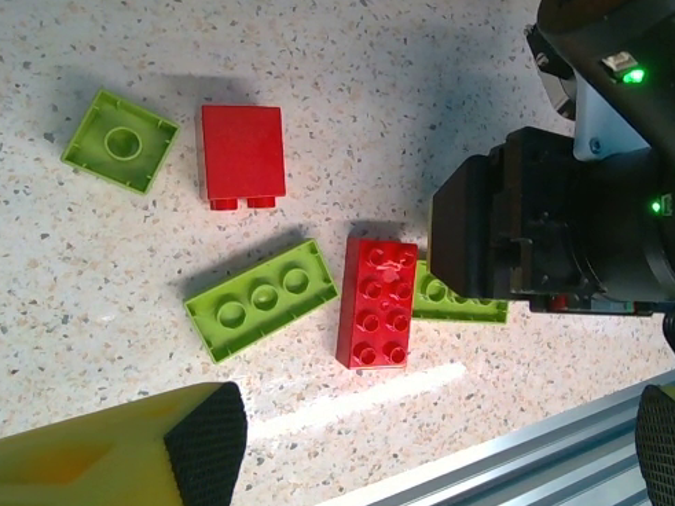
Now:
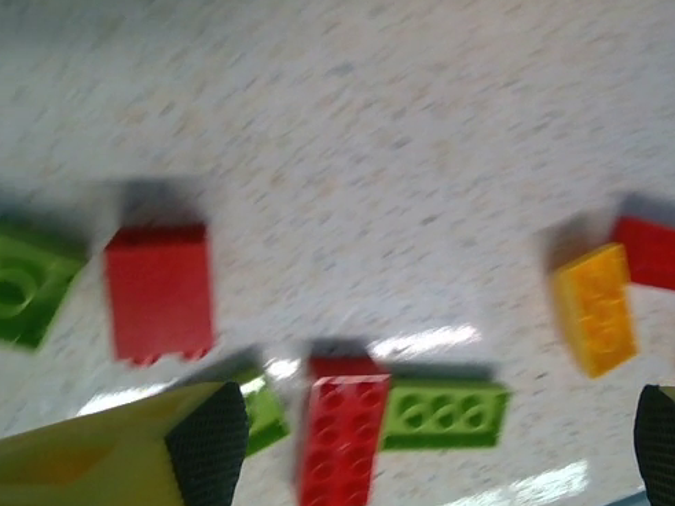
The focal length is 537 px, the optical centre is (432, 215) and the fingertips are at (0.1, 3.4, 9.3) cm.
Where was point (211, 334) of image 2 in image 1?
[284, 188]
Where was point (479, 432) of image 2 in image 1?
[487, 312]
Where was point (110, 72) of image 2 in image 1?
out of view
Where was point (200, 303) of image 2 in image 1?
[275, 155]
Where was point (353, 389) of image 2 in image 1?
[390, 253]
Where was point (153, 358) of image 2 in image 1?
[239, 202]
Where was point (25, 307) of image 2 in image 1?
[134, 158]
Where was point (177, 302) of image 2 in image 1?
[259, 156]
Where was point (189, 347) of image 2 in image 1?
[267, 192]
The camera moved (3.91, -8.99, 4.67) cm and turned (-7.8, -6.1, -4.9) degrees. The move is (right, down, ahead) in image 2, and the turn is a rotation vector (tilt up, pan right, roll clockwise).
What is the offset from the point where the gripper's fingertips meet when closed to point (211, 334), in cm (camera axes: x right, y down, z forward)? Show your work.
Same point in image 1: (284, 188)
Lens distortion: small
Corrected for the turn = (284, 188) rotated by (7.8, 6.1, 4.9) degrees = (348, 105)
Parallax in y = 105 − 334 = -229 px
Pixels from centre = 105 − 215 = -110 px
Depth = (focal length × move down − pixels from centre × move ahead) ÷ parallax = (537 × (-8.99) − (-110) × 4.67) ÷ (-229) = (-4827.63 − (-513.7)) ÷ (-229) = -4313.93 ÷ (-229) = 18.8 cm
Right of the camera = (x − centre x) × depth ÷ focal length = (211 − 432) × 18.8 ÷ 537 = -7.7 cm
Down from the camera = (y − centre y) × depth ÷ focal length = (334 − 215) × 18.8 ÷ 537 = 4.2 cm
Offset = (right, down, depth) − fingertips = (-7.7, 4.2, 18.8) − (0.1, 3.4, 9.3) = (-7.8, 0.8, 9.5) cm
Between the fingers? no
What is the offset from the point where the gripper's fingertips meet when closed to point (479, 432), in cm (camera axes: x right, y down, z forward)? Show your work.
Same point in image 1: (487, 312)
Lens distortion: small
Corrected for the turn = (487, 312) rotated by (7.8, 6.1, 4.9) degrees = (539, 246)
Parallax in y = 246 − 432 = -186 px
Pixels from centre = 246 − 215 = 31 px
Depth = (focal length × move down − pixels from centre × move ahead) ÷ parallax = (537 × (-8.99) − 31 × 4.67) ÷ (-186) = (-4827.63 − 144.77) ÷ (-186) = -4972.4 ÷ (-186) = 26.7 cm
Right of the camera = (x − centre x) × depth ÷ focal length = (479 − 432) × 26.7 ÷ 537 = 2.3 cm
Down from the camera = (y − centre y) × depth ÷ focal length = (432 − 215) × 26.7 ÷ 537 = 10.8 cm
Offset = (right, down, depth) − fingertips = (2.3, 10.8, 26.7) − (0.1, 3.4, 9.3) = (2.2, 7.4, 17.4) cm
Between the fingers? no
